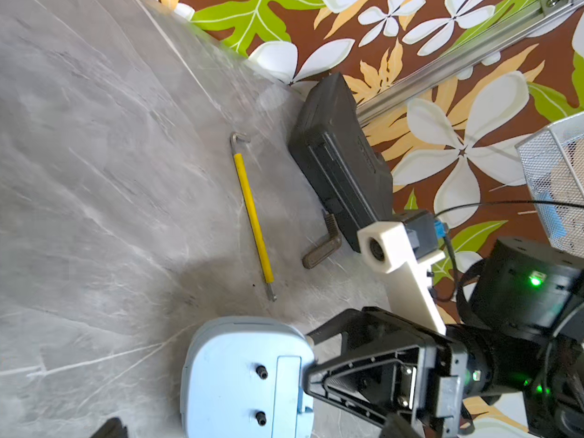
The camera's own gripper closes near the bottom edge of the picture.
Is the yellow-handled hex key on the gripper's right or left side? Left, no doubt.
Ignoring left-right and up-down, how far ahead of the fingers along the gripper's axis is the yellow-handled hex key? Answer in centimetres. 32 cm more.
